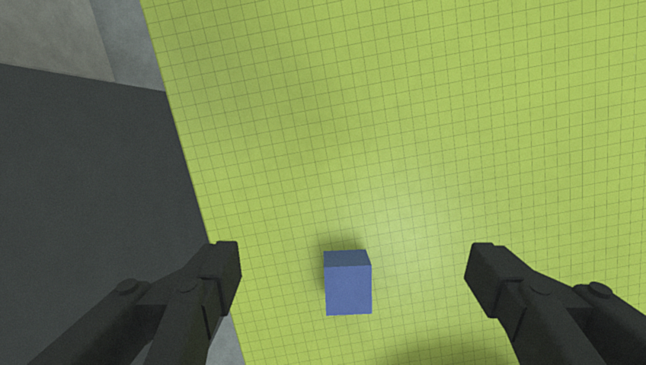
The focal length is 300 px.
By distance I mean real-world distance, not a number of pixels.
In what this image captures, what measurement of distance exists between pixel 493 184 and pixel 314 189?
120mm

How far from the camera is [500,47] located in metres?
0.183

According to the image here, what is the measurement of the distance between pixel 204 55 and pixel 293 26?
5.6cm

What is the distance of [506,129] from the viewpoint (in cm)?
19.3

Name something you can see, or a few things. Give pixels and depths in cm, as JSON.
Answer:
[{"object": "block", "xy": [347, 282], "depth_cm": 18.9}]

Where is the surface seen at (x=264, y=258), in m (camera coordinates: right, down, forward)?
(-0.041, 0.054, 0.210)

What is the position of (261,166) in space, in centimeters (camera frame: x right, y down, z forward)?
(-4.0, -1.1, 19.6)

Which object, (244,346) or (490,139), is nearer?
(490,139)

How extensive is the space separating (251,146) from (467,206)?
0.150 metres

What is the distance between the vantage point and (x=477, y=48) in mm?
183

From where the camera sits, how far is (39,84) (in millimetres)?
500

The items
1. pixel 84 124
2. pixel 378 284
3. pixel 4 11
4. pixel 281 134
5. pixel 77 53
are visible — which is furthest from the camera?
pixel 77 53

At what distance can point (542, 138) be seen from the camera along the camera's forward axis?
19.5 centimetres

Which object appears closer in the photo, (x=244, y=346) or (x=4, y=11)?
(x=244, y=346)

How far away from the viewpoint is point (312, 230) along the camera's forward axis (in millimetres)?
206

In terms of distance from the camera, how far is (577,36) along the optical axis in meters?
0.182

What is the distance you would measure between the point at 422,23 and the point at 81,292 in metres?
0.635

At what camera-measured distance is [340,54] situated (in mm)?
182
